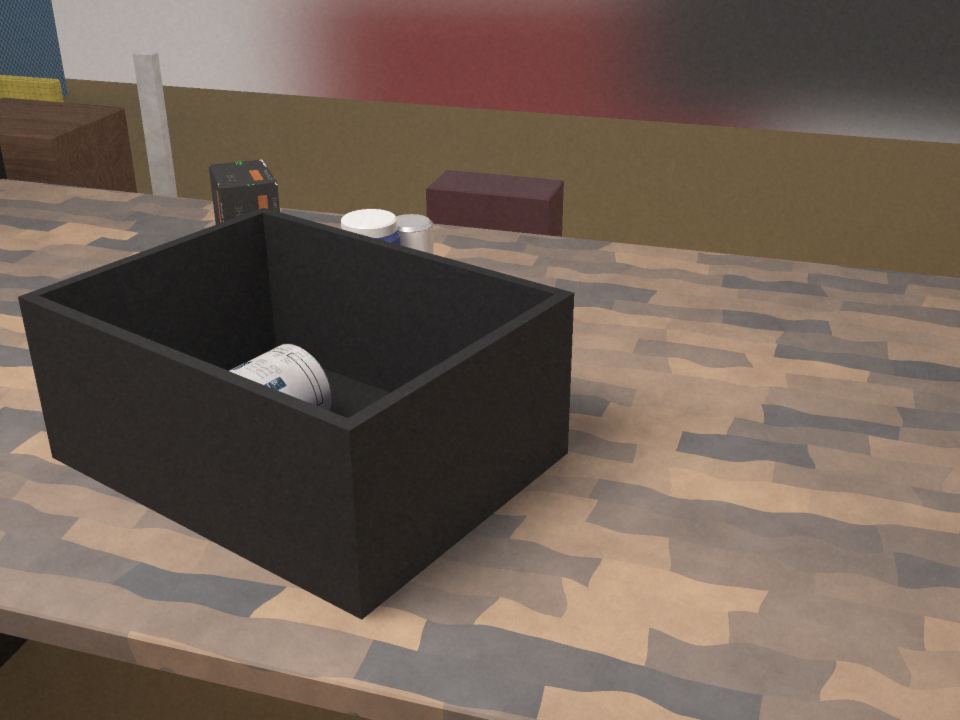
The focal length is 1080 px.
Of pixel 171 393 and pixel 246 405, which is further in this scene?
pixel 171 393

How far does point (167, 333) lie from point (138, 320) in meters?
0.041

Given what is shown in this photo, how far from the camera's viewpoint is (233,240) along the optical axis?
114.6cm

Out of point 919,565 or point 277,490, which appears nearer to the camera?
point 277,490

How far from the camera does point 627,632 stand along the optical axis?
0.823 metres

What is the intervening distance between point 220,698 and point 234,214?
1056 mm

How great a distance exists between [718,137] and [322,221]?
3925mm

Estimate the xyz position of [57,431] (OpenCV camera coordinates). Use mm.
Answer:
(-399, 68, 1021)

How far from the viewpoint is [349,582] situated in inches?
32.59

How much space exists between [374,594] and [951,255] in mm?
3511

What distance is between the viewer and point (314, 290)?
3.828 ft

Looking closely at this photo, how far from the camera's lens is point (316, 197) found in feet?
14.509

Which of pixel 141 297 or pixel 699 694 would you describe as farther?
pixel 141 297

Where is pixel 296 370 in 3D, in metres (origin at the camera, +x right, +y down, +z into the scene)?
(-0.175, 0.010, 1.033)

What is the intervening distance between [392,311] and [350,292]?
2.27 inches

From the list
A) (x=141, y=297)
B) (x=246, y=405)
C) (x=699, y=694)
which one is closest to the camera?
(x=699, y=694)

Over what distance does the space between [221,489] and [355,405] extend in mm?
264

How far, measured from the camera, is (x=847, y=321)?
1.321m

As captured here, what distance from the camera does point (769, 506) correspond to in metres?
0.971

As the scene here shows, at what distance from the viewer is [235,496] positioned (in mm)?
879

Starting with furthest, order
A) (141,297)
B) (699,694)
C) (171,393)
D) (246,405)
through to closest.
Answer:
(141,297) → (171,393) → (246,405) → (699,694)

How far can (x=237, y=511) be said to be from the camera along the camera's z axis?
885 mm

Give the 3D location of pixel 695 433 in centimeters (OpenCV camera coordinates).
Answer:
(21.6, 7.4, 108.5)
